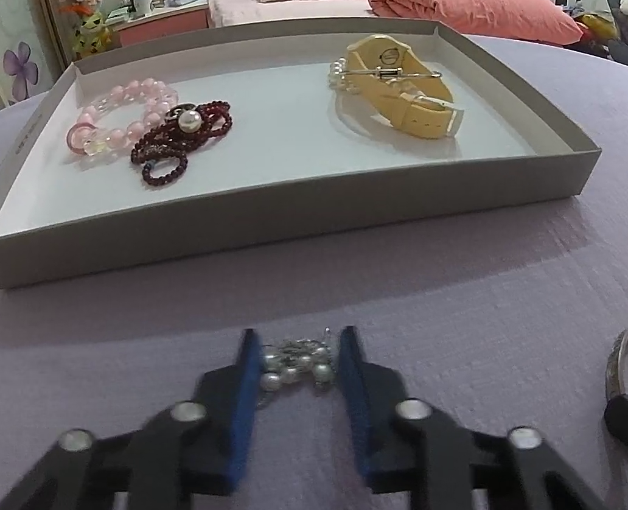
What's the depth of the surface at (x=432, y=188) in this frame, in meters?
roughly 0.151 meters

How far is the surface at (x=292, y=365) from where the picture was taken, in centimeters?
roughly 12.5 centimeters

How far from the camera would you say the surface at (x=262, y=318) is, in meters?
roughly 0.138 meters

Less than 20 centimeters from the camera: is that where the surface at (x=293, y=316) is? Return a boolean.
true

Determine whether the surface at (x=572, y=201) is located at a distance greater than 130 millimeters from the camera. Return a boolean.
true

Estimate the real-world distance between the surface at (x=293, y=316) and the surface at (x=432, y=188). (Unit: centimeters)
roughly 7.8 centimeters

